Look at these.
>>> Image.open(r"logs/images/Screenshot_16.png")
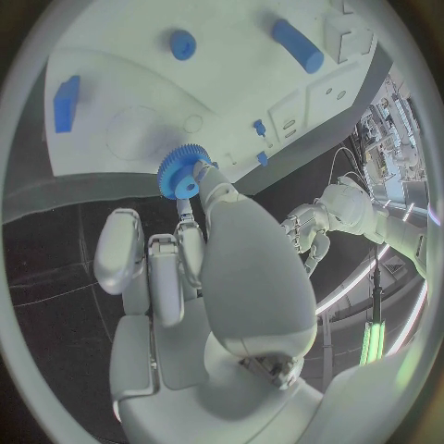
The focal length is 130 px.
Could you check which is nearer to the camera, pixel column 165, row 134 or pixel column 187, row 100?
Pixel column 187, row 100.
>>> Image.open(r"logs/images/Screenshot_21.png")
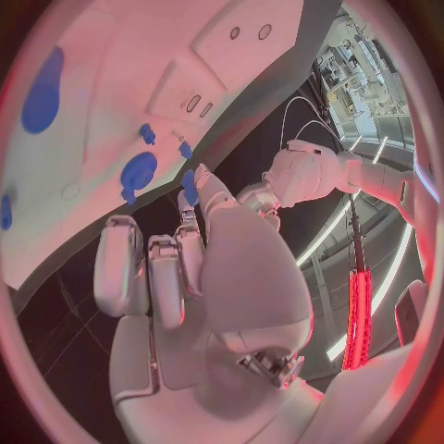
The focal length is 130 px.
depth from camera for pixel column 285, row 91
33.6 cm.
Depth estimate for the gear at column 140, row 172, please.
15.7 cm.
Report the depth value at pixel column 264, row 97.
28.7 cm.
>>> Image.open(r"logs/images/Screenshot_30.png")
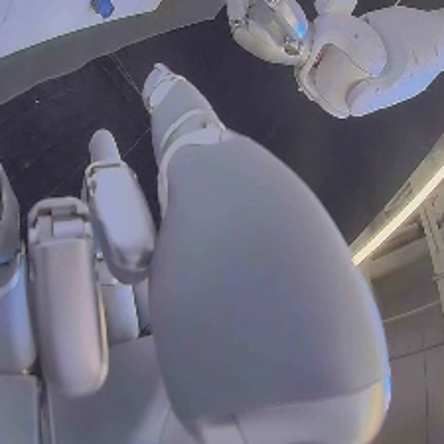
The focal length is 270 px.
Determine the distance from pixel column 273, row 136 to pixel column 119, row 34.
82.7 cm.
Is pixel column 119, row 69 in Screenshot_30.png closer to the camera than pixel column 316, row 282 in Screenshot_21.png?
Yes.
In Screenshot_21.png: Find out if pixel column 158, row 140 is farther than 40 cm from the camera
No.
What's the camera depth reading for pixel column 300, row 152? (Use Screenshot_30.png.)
111.4 cm.
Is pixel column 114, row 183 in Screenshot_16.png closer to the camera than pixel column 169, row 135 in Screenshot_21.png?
Yes.
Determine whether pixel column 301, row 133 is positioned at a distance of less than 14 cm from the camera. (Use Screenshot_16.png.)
No.
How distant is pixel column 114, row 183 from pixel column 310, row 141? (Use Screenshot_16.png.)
49.5 cm.
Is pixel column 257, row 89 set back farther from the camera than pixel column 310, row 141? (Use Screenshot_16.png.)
No.
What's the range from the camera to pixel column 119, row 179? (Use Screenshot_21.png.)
15.0 cm.
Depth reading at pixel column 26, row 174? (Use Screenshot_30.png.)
63.8 cm.
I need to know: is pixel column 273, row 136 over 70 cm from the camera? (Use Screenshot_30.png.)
Yes.
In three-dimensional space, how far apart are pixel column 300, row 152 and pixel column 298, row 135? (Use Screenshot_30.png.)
6.4 cm.
